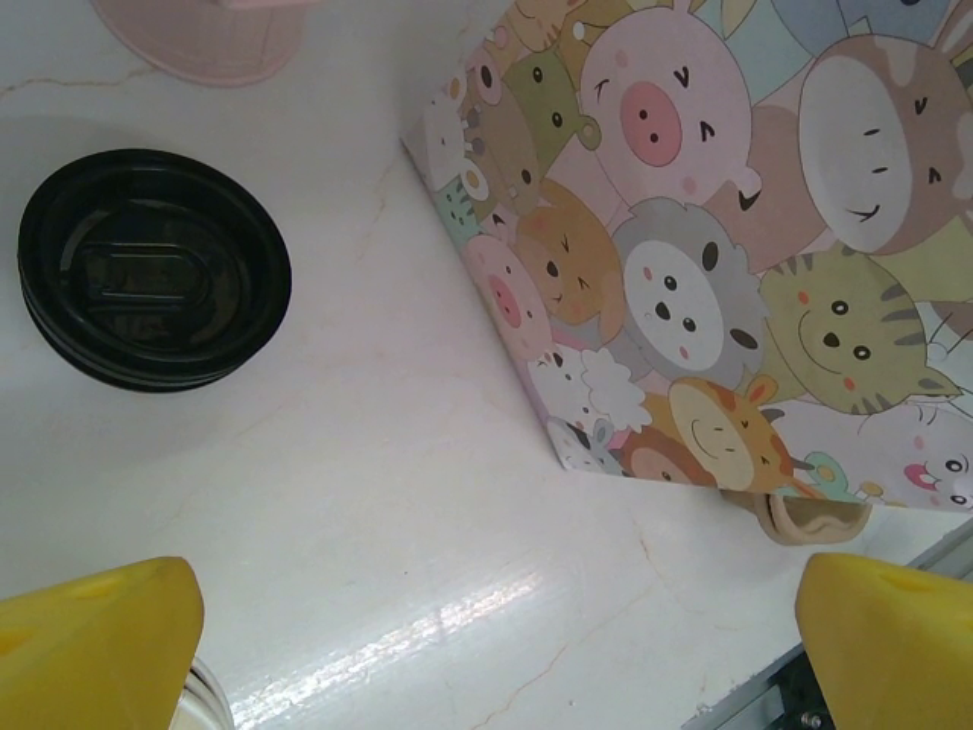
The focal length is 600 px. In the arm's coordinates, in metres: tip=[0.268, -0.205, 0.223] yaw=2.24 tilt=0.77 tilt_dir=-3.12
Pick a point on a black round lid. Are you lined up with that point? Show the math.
Black round lid: pixel (157, 266)
Going straight down, the gripper lands at: (270, 498)
Gap right in the picture ≈ -0.051 m
Gap up in the picture ≈ 0.092 m
Picture right, in the arm's axes = (cos(yaw), sin(yaw)) = (cos(2.24), sin(2.24)) = (-0.620, 0.784)
Picture up, in the arm's axes = (-sin(yaw), cos(yaw)) = (-0.784, -0.620)
Move = gap right × picture right + gap up × picture up = -0.051 × (-0.620, 0.784) + 0.092 × (-0.784, -0.620) = (-0.041, -0.097) m
New position = tip + move = (0.268, -0.205) + (-0.041, -0.097) = (0.227, -0.302) m
Distance to move = √((-0.041)² + (-0.097)²) = 0.105 m
Lined up (within 0.02 m)? 0.105 ≥ 0.02, so no
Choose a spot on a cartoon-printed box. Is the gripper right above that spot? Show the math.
Cartoon-printed box: pixel (704, 206)
Going straight down, the gripper lands at: (270, 498)
Gap right in the picture ≈ 0.096 m
Gap up in the picture ≈ 0.095 m
Picture right, in the arm's axes = (cos(yaw), sin(yaw)) = (cos(2.24), sin(2.24)) = (-0.620, 0.784)
Picture up, in the arm's axes = (-sin(yaw), cos(yaw)) = (-0.784, -0.620)
Move = gap right × picture right + gap up × picture up = 0.096 × (-0.620, 0.784) + 0.095 × (-0.784, -0.620) = (-0.134, 0.016) m
New position = tip + move = (0.268, -0.205) + (-0.134, 0.016) = (0.134, -0.189) m
Distance to move = √((-0.134)² + 0.016²) = 0.135 m
Lined up (within 0.02 m)? 0.135 ≥ 0.02, so no
